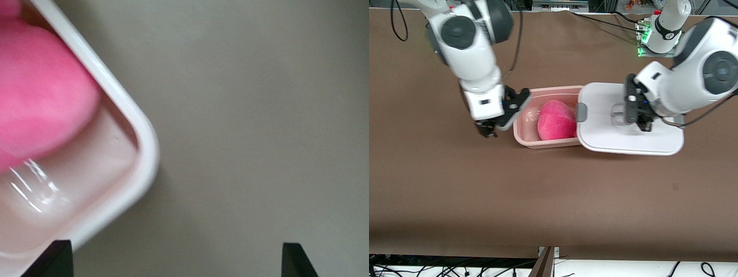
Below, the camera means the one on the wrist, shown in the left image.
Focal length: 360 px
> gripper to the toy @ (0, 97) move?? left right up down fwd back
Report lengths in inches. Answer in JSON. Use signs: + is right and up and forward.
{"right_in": -6.9, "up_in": 2.5, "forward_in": 6.7}
